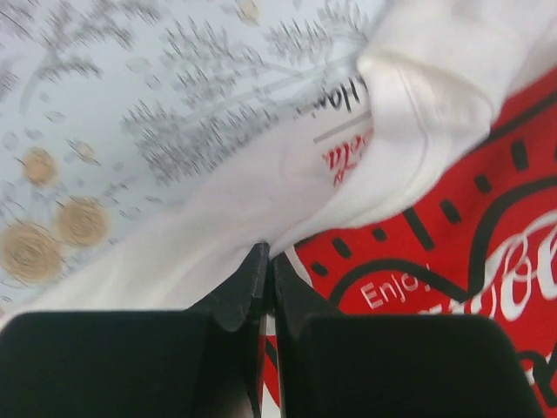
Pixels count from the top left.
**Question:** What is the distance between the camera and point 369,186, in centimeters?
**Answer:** 17.2

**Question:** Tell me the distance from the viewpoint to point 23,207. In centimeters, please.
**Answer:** 20.1

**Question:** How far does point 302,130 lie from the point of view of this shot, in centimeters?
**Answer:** 18.4

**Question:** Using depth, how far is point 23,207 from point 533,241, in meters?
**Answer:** 0.298

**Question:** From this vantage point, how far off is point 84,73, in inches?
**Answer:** 7.1

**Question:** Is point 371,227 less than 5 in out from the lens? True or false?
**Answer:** False

